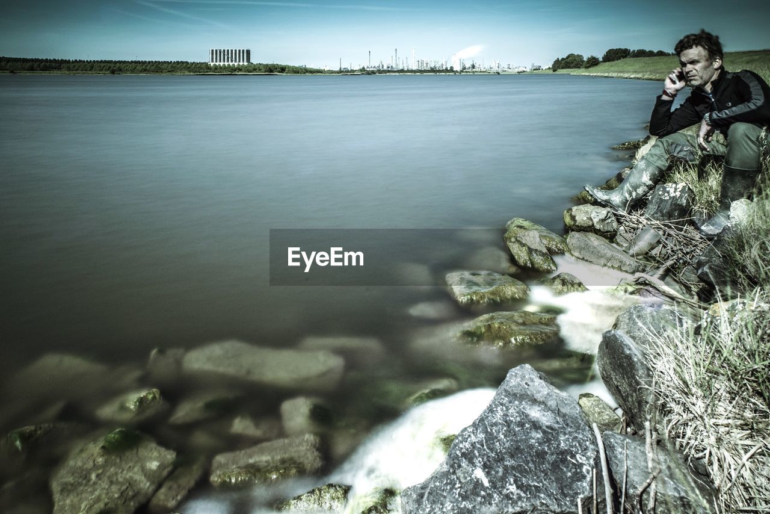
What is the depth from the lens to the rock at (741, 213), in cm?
509.8
